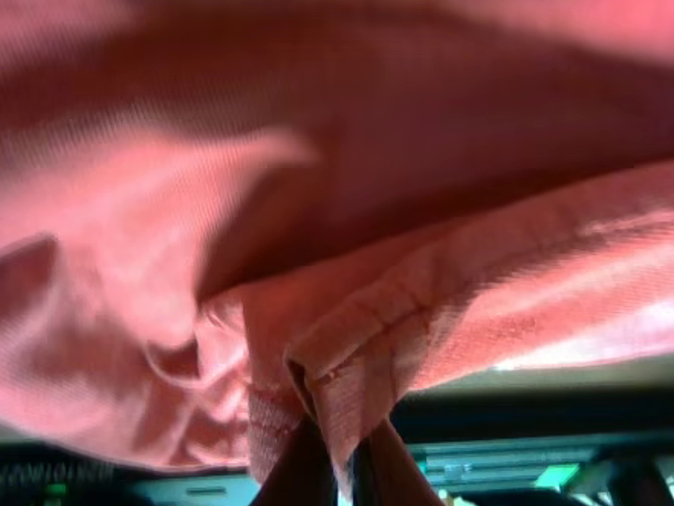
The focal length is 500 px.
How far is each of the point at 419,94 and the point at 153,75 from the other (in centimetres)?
5.0

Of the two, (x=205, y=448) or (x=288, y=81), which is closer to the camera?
(x=288, y=81)

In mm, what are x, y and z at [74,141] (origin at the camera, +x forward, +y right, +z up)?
(85, -45, 19)

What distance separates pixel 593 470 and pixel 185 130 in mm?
236

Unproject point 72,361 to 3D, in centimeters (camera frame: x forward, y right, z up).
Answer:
(11.7, -6.2, -2.6)

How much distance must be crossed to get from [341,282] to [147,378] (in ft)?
0.231

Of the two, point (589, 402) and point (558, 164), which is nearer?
point (558, 164)

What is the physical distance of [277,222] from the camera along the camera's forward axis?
0.118 meters

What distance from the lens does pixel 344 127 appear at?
10.2cm

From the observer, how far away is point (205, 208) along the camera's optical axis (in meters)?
0.111

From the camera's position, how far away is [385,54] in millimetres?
93

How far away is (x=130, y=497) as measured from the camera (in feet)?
0.640

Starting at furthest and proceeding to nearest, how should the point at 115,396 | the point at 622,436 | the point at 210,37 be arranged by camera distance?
the point at 622,436 → the point at 115,396 → the point at 210,37

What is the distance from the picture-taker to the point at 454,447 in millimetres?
210

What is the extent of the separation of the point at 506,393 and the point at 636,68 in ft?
0.496

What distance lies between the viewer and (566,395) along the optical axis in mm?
220

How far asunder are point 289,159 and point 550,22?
0.058 m

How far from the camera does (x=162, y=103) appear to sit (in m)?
0.086

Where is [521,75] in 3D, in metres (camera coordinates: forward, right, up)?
(0.102, 0.038, 0.037)

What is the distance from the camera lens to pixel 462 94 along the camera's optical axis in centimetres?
10.2

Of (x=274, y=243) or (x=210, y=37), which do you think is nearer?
(x=210, y=37)

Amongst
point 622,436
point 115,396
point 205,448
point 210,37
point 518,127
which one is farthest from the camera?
point 622,436

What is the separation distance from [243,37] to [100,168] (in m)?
0.035
